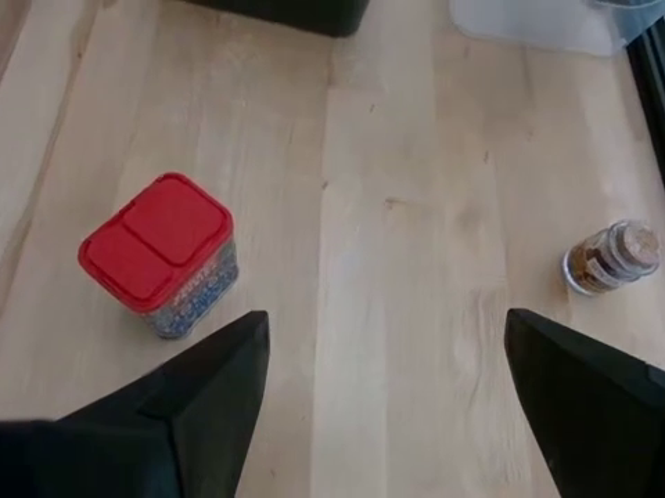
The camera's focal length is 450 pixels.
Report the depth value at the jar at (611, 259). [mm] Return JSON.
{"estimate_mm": 293}
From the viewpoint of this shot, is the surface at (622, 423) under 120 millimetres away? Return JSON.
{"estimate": true}
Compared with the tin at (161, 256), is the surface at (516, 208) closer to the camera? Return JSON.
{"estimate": false}
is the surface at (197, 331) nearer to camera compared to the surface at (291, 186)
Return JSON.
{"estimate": true}
